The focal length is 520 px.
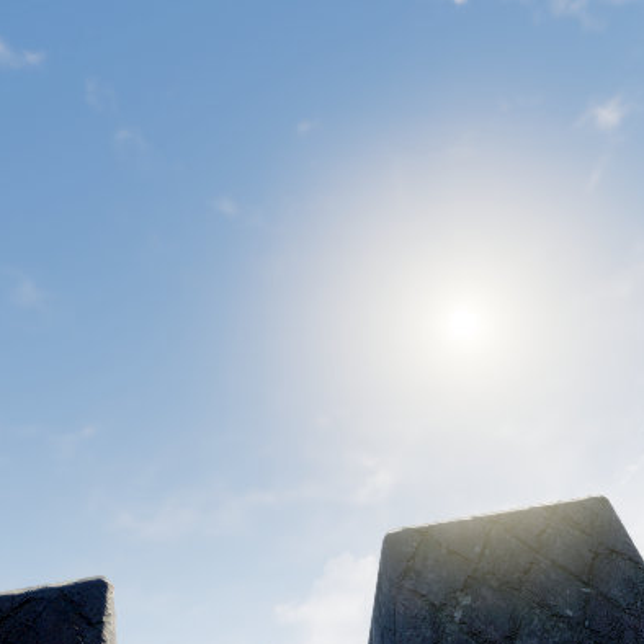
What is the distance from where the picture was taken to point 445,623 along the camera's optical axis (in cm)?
223

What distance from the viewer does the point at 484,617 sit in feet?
7.43

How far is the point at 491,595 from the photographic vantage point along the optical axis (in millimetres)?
2330

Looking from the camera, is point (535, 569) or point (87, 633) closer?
point (87, 633)

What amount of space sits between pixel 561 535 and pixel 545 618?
0.44 m

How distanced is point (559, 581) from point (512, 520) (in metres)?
0.34

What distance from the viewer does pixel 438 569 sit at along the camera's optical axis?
2.39 metres

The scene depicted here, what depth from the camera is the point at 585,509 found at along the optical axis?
2.70m

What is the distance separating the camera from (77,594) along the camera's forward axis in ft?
7.16

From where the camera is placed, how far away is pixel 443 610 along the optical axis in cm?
227

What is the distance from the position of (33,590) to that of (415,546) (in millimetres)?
1529

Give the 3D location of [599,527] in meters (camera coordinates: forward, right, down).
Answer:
(2.63, 1.50, 1.10)

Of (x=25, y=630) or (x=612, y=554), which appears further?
(x=612, y=554)

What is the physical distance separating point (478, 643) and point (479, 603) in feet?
0.51

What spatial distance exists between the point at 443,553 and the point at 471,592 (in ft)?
0.66

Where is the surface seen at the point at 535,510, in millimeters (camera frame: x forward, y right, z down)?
(2656, 1158, 1005)

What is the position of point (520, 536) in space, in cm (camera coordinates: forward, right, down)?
(254, 103, 109)

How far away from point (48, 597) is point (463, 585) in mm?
1661

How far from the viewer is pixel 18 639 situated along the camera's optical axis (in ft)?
6.78

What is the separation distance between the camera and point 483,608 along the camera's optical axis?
2286 mm
